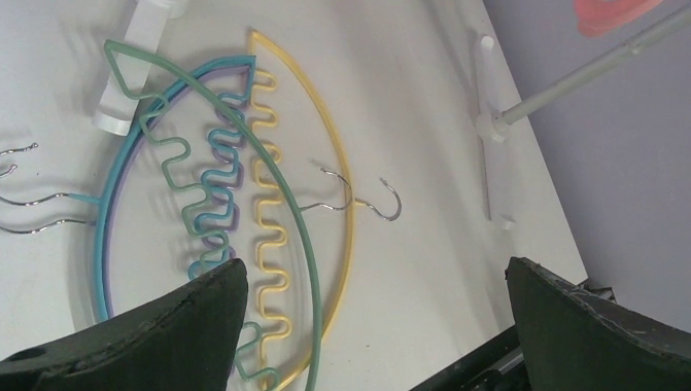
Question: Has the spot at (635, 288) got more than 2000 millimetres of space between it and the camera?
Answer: no

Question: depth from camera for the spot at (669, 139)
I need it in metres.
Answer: about 0.704 metres

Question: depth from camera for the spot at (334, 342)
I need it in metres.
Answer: about 0.486 metres

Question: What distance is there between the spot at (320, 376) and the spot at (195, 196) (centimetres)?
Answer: about 22.8 centimetres

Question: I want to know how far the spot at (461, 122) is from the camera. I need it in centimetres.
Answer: about 72.7 centimetres

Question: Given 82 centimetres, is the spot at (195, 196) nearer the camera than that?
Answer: yes

